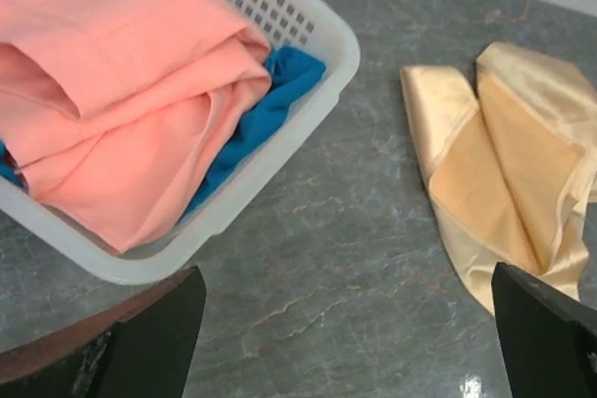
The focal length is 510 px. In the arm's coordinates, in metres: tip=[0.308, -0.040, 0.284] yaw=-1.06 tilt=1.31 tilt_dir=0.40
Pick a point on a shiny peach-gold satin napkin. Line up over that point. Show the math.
Shiny peach-gold satin napkin: at (509, 154)
Going straight down, the gripper lands at: (222, 373)
Gap right in the picture ~ 0.274 m
Gap up in the picture ~ 0.228 m
Picture right, in the arm's axes = (cos(yaw), sin(yaw)) = (cos(-1.06), sin(-1.06)) = (0.489, -0.872)
Picture up, in the arm's axes = (-sin(yaw), cos(yaw)) = (0.872, 0.489)
Move = gap right * picture right + gap up * picture up = 0.274 * (0.489, -0.872) + 0.228 * (0.872, 0.489) = (0.333, -0.127) m
Goal = tip + move = (0.308, -0.040) + (0.333, -0.127) = (0.641, -0.167) m
Distance to move = sqrt(0.333**2 + (-0.127)**2) = 0.356 m
Already lined up (within 0.02 m)? 0.356 >= 0.02, so no
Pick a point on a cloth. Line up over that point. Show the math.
Cloth: at (82, 43)
Going straight down, the gripper lands at: (222, 373)
Gap right in the picture ~ -0.117 m
Gap up in the picture ~ 0.174 m
Picture right, in the arm's axes = (cos(yaw), sin(yaw)) = (cos(-1.06), sin(-1.06)) = (0.489, -0.872)
Picture up, in the arm's axes = (-sin(yaw), cos(yaw)) = (0.872, 0.489)
Move = gap right * picture right + gap up * picture up = -0.117 * (0.489, -0.872) + 0.174 * (0.872, 0.489) = (0.095, 0.187) m
Goal = tip + move = (0.308, -0.040) + (0.095, 0.187) = (0.403, 0.147) m
Distance to move = sqrt(0.095**2 + 0.187**2) = 0.210 m
Already lined up (within 0.02 m)? 0.210 >= 0.02, so no
